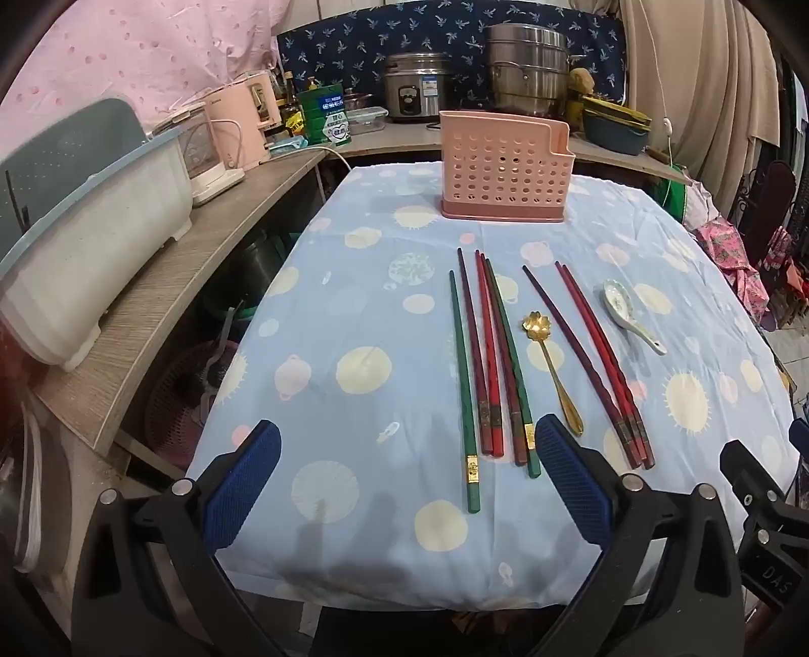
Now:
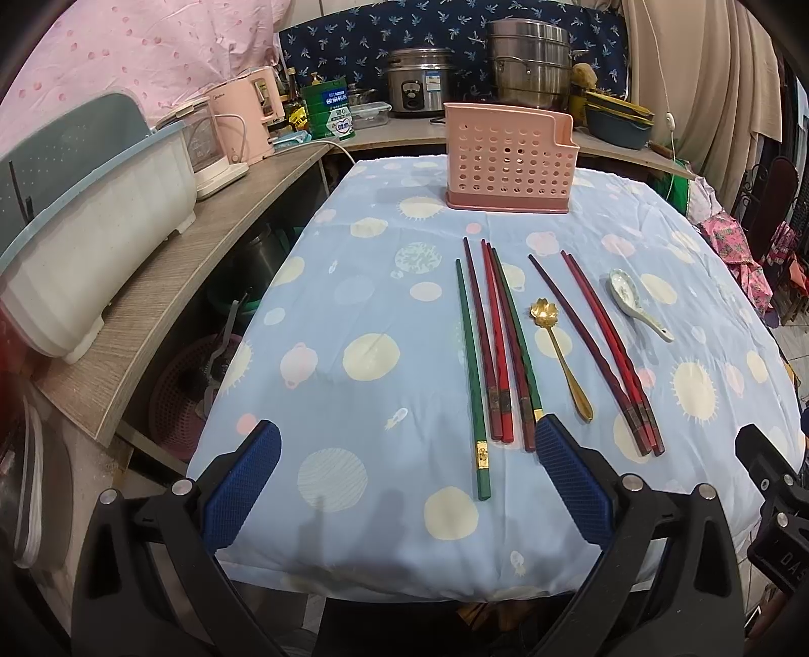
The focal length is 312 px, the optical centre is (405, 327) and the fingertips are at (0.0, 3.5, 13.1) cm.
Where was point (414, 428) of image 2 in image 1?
[405, 442]
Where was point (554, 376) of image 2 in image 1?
[545, 390]
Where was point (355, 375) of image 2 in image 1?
[347, 388]
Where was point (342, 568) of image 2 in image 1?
[335, 576]
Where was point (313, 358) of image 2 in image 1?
[307, 371]
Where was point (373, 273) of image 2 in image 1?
[367, 284]
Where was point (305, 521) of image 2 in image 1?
[304, 523]
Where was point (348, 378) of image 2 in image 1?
[340, 391]
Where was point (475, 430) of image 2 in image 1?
[465, 444]
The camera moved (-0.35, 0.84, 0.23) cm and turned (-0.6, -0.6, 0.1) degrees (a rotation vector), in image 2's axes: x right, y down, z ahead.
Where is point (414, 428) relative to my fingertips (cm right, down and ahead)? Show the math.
Match in image 1: (405, 442)
Lens distortion: too large to triangulate
Depth ≈ 20.7 cm
Right of the camera ≈ 0.6 cm
Down from the camera ≈ 7.0 cm
Offset = (right, down, depth) − fingertips = (0.6, 7.0, 20.7) − (0.0, 3.5, 13.1) = (0.6, 3.5, 7.6) cm
Between the fingers? no
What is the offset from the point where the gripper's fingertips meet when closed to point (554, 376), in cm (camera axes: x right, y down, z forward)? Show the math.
Match in image 1: (545, 390)
Lens distortion: small
Without the rotation = (545, 390) rotated by (0.6, 0.6, -0.1) degrees = (549, 387)
Parallax in y = 387 − 376 = 11 px
Pixels from centre = 387 − 327 = 60 px
Depth = (focal length × move down − pixels from centre × move ahead) ÷ parallax = (312 × 0.84 − 60 × 0.23) ÷ 11 = (262.08 − 13.8) ÷ 11 = 248.28 ÷ 11 = 22.6 cm
Right of the camera ≈ 11.9 cm
Down from the camera ≈ 3.9 cm
Offset = (right, down, depth) − fingertips = (11.9, 3.9, 22.6) − (0.0, 3.5, 13.1) = (11.9, 0.4, 9.5) cm
Between the fingers? no
